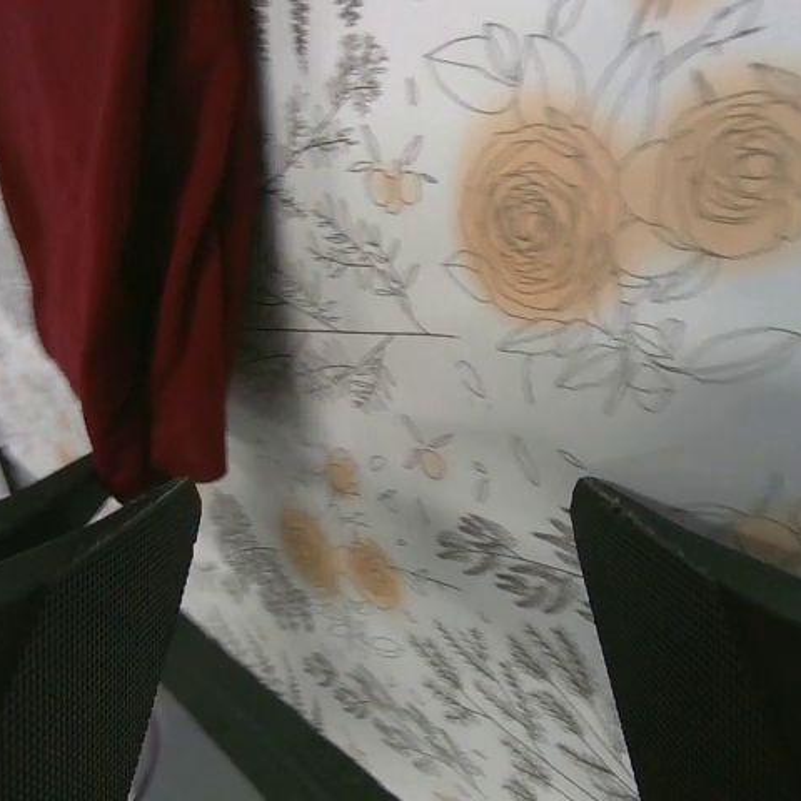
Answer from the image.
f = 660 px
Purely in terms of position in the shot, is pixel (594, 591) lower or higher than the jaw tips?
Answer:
Lower.
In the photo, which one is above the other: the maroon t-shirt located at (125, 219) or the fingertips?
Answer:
The maroon t-shirt located at (125, 219).
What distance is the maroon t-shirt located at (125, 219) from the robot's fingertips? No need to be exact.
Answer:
Approx. 4 in.
